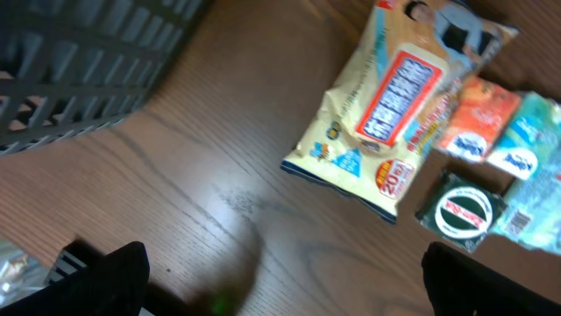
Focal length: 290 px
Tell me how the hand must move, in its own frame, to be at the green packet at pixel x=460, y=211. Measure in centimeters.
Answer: Measured from the fingertips in gripper coordinates, the green packet at pixel x=460, y=211 lies 18.1 centimeters to the right, 10.3 centimeters down and 16.4 centimeters forward.
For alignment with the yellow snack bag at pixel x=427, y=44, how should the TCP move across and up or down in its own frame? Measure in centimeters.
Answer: Shift 12.3 centimeters to the right and 5.4 centimeters up.
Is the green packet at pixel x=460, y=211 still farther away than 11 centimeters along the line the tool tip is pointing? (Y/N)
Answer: Y
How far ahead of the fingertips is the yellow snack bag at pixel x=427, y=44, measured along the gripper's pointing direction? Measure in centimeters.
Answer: Approx. 18.7 centimeters.
